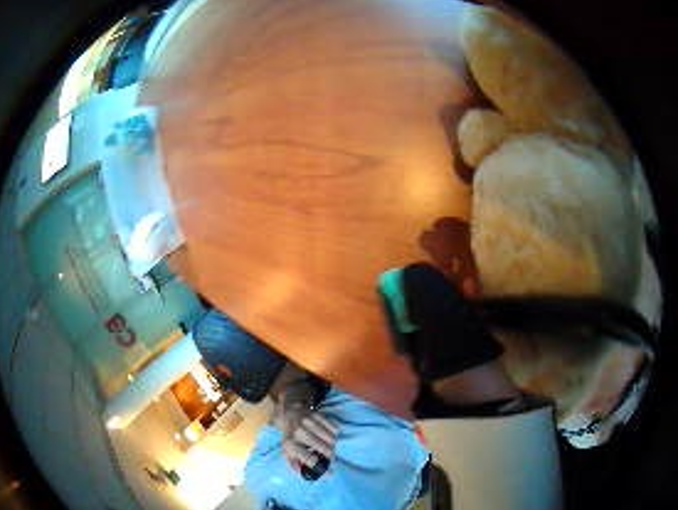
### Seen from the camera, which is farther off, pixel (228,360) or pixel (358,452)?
pixel (228,360)

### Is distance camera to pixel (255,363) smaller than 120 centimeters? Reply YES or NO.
YES

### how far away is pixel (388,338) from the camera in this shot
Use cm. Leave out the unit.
14.6

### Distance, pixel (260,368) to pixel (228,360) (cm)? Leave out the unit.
12.0

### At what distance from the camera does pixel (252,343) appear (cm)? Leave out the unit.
54.6

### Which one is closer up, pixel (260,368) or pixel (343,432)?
pixel (343,432)

